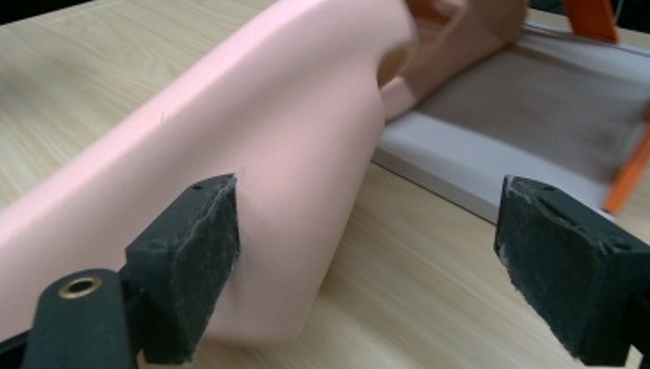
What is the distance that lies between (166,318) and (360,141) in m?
0.091

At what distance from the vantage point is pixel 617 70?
0.300 metres

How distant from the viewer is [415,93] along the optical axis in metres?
0.268

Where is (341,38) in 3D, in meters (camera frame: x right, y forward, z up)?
(0.005, 0.127, 0.049)

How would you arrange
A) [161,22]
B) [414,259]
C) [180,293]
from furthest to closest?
[161,22] > [414,259] > [180,293]

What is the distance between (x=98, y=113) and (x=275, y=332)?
0.823ft

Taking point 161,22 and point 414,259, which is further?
point 161,22

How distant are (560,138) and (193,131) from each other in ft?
0.738

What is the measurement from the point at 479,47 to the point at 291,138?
24.1cm

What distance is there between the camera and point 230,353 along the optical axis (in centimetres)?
16.1

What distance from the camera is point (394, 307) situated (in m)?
0.172

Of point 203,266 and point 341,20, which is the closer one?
point 203,266

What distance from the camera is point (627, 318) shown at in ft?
0.213

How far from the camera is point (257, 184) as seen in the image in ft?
0.375

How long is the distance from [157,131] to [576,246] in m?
0.101

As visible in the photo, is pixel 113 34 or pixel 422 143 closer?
pixel 422 143

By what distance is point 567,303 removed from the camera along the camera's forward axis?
7.2cm

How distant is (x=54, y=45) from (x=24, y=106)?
0.121 meters

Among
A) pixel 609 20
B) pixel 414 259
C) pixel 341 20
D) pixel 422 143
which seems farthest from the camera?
pixel 609 20

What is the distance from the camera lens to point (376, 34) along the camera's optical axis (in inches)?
5.43

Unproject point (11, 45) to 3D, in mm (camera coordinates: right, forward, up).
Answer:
(-319, 395, 142)

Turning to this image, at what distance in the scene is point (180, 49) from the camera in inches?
14.81

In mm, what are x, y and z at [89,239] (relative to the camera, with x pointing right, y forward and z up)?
(-61, 102, -14)
